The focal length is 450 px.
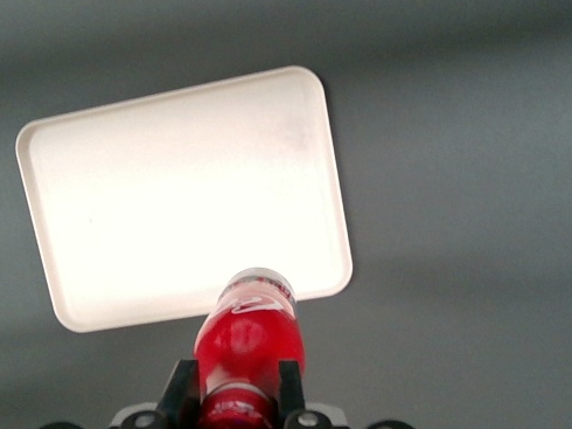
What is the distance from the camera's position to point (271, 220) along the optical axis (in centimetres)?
53.6

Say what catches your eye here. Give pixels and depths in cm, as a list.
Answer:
- bottle [249,340]: 17.8 cm

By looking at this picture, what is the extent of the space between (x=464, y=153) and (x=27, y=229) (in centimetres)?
53.4

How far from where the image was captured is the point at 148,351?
0.557 metres

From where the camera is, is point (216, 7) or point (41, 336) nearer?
point (216, 7)

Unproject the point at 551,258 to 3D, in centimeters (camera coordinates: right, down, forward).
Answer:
(30.6, 5.2, 53.3)

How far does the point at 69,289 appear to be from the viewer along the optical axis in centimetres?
55.2

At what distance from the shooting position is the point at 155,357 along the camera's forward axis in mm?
558

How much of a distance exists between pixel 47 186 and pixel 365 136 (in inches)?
15.37

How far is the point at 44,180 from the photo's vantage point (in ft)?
1.769

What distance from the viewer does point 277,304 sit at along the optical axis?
0.712ft

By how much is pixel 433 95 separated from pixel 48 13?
45.7cm

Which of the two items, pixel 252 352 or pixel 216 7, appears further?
pixel 216 7

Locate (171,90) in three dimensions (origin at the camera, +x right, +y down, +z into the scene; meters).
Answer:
(-0.135, -0.145, 0.525)

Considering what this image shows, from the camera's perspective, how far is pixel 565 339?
543mm

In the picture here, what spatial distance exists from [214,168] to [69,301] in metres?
0.252

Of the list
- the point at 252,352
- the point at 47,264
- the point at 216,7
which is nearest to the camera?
the point at 252,352

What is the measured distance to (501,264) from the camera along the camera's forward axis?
53.6 cm
